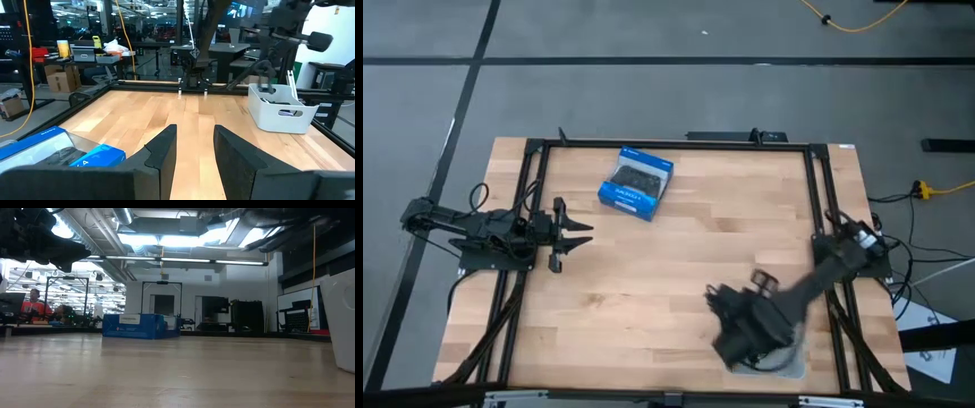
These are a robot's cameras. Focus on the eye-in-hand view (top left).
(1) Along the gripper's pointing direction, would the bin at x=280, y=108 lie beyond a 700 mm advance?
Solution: nope
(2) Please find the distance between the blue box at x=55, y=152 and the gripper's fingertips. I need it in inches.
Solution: Looks like 12.8 in.
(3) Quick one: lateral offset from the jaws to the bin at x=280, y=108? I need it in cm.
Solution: That's 24.2 cm right.
